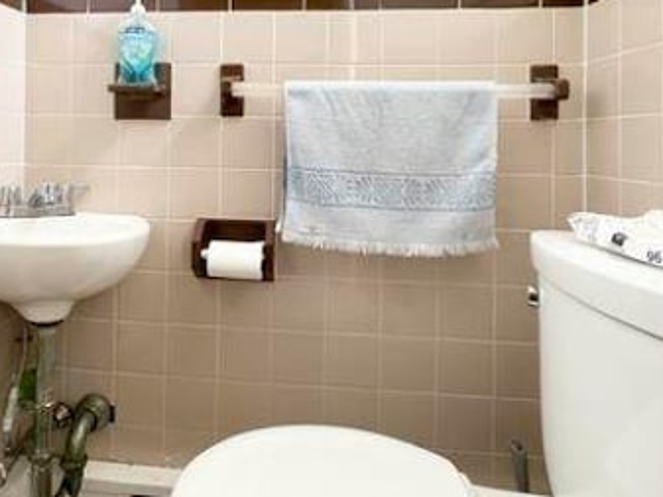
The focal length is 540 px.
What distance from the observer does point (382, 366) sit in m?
1.29

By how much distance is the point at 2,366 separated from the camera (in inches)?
46.0

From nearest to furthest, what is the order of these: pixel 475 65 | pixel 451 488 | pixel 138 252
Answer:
pixel 451 488 < pixel 138 252 < pixel 475 65

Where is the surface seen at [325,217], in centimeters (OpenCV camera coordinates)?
(-2, -7, 114)

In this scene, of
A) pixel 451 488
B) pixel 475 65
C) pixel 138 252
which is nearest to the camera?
pixel 451 488

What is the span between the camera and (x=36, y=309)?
0.96 metres

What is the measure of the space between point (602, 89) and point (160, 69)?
3.07ft

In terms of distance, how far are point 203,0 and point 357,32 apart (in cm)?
36

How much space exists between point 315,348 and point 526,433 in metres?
0.48

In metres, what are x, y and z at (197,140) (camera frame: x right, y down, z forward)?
(-0.31, -0.25, 1.18)

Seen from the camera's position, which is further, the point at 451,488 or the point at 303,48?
the point at 303,48

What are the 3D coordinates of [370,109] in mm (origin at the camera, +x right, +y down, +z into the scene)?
(76, -292, 1110)

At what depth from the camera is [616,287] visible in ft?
2.32

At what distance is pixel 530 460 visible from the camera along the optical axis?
1.34 metres

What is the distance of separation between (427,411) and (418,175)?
53 cm

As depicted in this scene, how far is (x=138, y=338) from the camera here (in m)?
1.25

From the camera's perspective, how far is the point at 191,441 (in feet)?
4.27

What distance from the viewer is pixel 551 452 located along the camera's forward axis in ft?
3.08

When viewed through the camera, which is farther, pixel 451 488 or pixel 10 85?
pixel 10 85

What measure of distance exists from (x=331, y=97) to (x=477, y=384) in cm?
70

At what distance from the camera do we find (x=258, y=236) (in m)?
1.22

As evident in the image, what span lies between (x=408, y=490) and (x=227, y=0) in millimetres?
993

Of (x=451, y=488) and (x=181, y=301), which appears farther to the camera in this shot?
(x=181, y=301)
